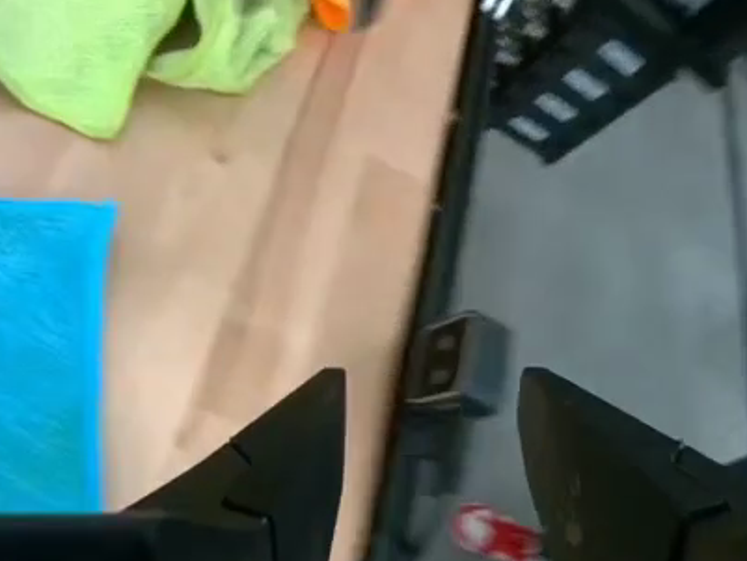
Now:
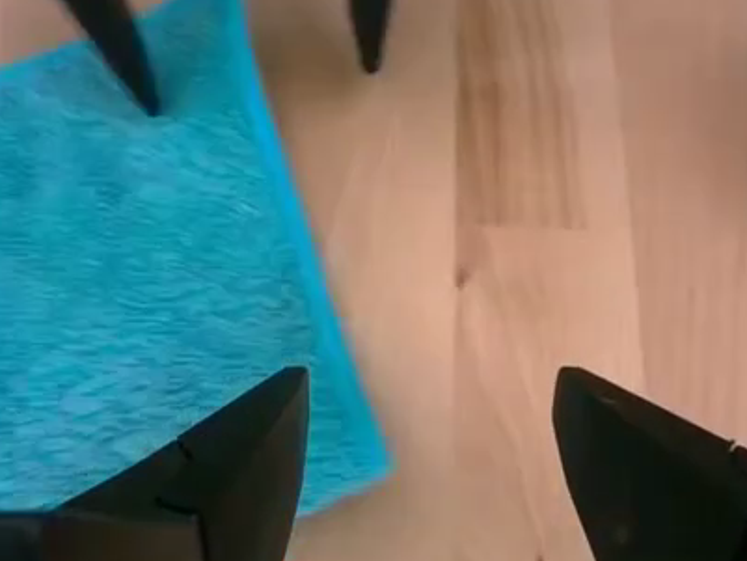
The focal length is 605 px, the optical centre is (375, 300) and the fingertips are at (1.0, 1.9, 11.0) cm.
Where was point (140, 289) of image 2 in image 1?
out of view
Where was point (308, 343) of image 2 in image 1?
[72, 461]
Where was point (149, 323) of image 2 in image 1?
out of view
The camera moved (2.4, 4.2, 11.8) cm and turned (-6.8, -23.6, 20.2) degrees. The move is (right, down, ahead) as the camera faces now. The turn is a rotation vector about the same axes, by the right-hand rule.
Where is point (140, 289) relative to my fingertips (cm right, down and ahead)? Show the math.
In image 1: out of view, so can't triangulate
Estimated depth ≈ 15.2 cm
Right of the camera = (x - centre x) × depth / focal length = (140 - 375) × 15.2 / 605 = -5.9 cm
Down from the camera = (y - centre y) × depth / focal length = (289 - 300) × 15.2 / 605 = -0.3 cm
Offset = (right, down, depth) - fingertips = (-5.9, -0.3, 15.2) - (1.0, 1.9, 11.0) = (-6.9, -2.2, 4.2) cm
Is that point where the fingertips would close? no
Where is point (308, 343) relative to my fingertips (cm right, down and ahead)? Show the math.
In image 1: (72, 461)
Lens distortion: small
With the camera's turn undone = (72, 461) rotated by (6.8, 23.6, -20.2) degrees = (395, 418)
Parallax in x = 395 - 308 = 87 px
Pixels from centre = 395 - 375 = 20 px
Depth = (focal length × move right - pixels from centre × move ahead) / parallax = (605 × 2.4 - 20 × 11.8) / 87 = (1452 - 236) / 87 = 1216 / 87 = 14.0 cm
Right of the camera = (x - centre x) × depth / focal length = (308 - 375) × 14.0 / 605 = -1.6 cm
Down from the camera = (y - centre y) × depth / focal length = (343 - 300) × 14.0 / 605 = 1.0 cm
Offset = (right, down, depth) - fingertips = (-1.6, 1.0, 14.0) - (1.0, 1.9, 11.0) = (-2.6, -0.9, 3.0) cm
Is that point where the fingertips would close? no
